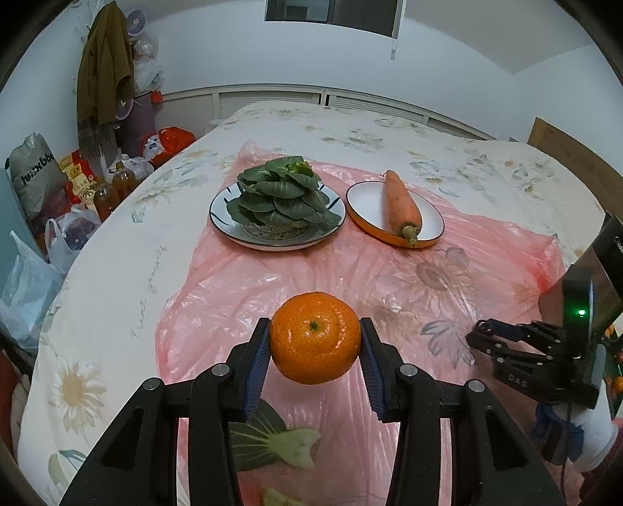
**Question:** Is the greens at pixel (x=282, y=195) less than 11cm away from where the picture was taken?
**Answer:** no

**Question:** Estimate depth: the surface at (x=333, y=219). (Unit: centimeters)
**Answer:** ~31.6cm

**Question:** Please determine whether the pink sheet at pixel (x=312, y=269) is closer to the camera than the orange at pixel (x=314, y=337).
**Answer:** no

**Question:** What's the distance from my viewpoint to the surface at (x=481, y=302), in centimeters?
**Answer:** ~26.3cm

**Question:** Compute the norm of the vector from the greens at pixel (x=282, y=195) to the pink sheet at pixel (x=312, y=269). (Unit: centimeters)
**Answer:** ~8.7cm

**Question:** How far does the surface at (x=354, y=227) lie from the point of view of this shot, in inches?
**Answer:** ~13.3in

